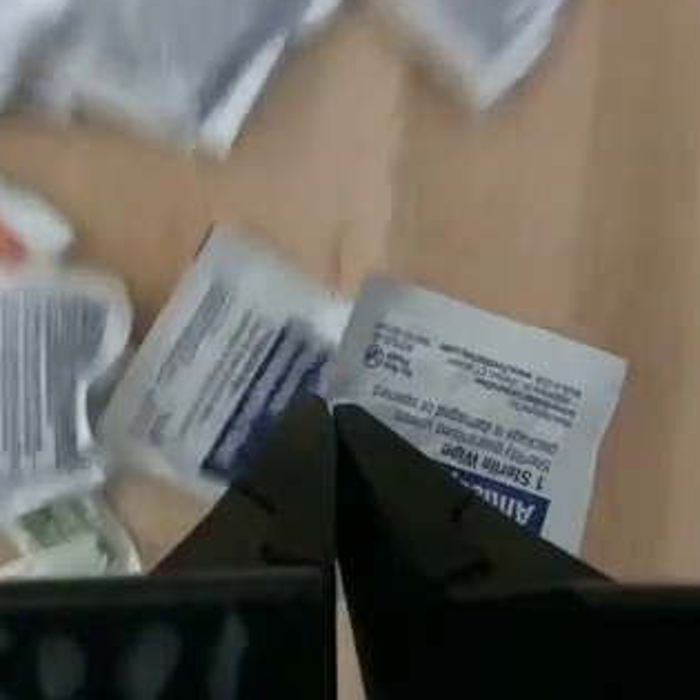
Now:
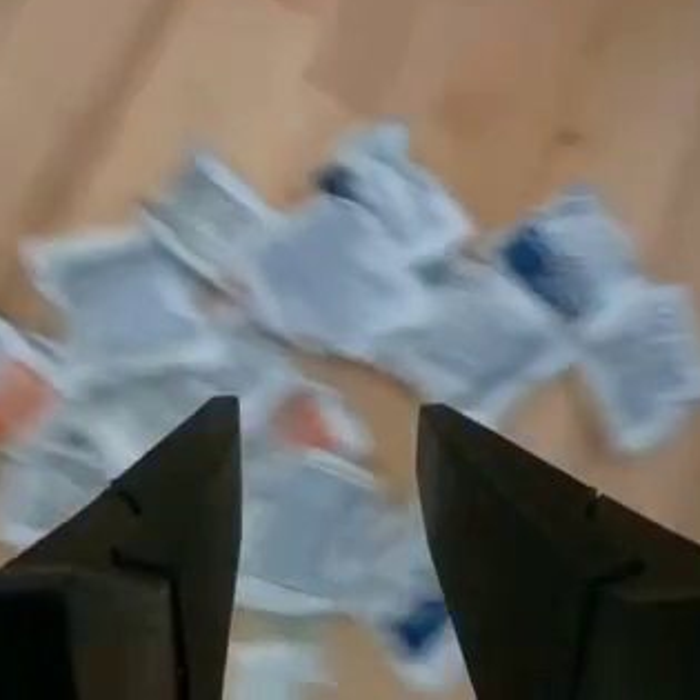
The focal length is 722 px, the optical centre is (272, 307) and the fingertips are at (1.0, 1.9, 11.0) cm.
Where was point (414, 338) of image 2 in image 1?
[64, 34]
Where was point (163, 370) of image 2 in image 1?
out of view
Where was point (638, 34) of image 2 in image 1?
out of view
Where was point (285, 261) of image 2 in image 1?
out of view
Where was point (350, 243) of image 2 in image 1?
out of view
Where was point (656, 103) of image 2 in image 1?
out of view
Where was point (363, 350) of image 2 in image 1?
out of view
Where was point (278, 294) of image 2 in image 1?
out of view
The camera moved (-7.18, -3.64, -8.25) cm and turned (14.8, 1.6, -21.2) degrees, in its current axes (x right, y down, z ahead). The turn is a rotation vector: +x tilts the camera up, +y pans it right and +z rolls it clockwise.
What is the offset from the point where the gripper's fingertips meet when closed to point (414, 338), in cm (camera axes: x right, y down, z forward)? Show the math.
Match in image 1: (64, 34)
Lens distortion: small
Without the rotation = (64, 34) rotated by (-14.8, -1.6, 21.2) degrees = (131, 172)
Parallax in x = 131 - 414 = -283 px
Pixels from centre = 131 - 272 = -141 px
Depth = (focal length * move right - pixels from centre * move ahead) / parallax = (722 * (-7.18) - (-141) * (-8.25)) / (-283) = (-5183.96 - 1163.25) / (-283) = -6347.21 / (-283) = 22.4 cm
Right of the camera = (x - centre x) * depth / focal length = (414 - 272) * 22.4 / 722 = 4.4 cm
Down from the camera = (y - centre y) * depth / focal length = (338 - 307) * 22.4 / 722 = 1.0 cm
Offset = (right, down, depth) - fingertips = (4.4, 1.0, 22.4) - (1.0, 1.9, 11.0) = (3.4, -0.9, 11.4) cm
Between the fingers? no
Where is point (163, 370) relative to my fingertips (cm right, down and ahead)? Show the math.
Match in image 1: out of view, so can't triangulate
Depth: about 20.9 cm
Right of the camera = (x - centre x) * depth / focal length = (163 - 272) * 20.9 / 722 = -3.2 cm
Down from the camera = (y - centre y) * depth / focal length = (370 - 307) * 20.9 / 722 = 1.8 cm
Offset = (right, down, depth) - fingertips = (-3.2, 1.8, 20.9) - (1.0, 1.9, 11.0) = (-4.2, -0.1, 9.9) cm
Between the fingers? no
